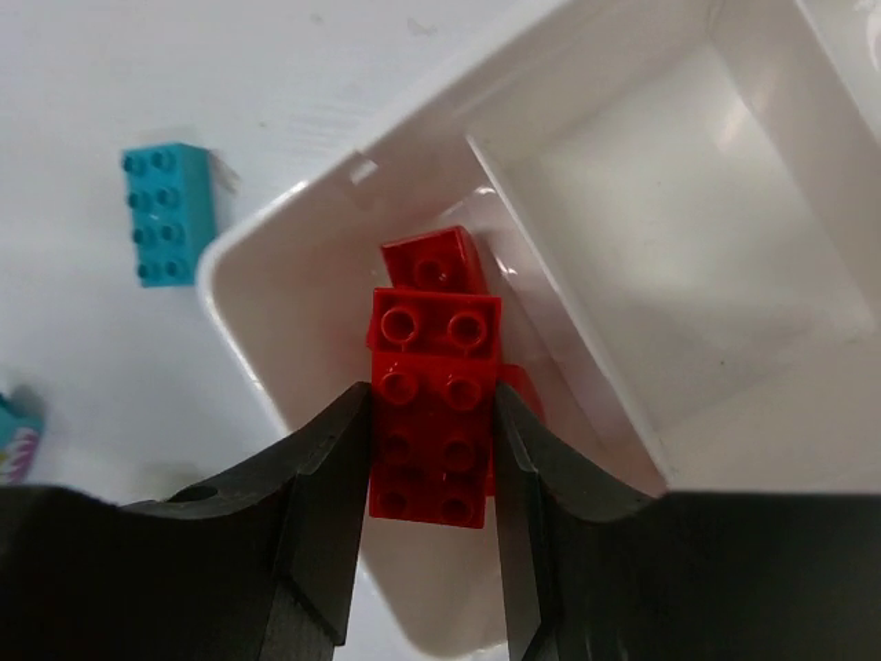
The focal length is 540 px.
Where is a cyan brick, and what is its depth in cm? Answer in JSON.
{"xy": [163, 214], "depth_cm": 24.3}
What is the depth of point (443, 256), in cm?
19.4
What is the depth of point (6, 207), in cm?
29.0
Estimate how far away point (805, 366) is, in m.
0.198
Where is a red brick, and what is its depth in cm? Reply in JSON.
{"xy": [428, 426], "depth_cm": 13.7}
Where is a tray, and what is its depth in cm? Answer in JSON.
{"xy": [620, 234], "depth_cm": 20.8}
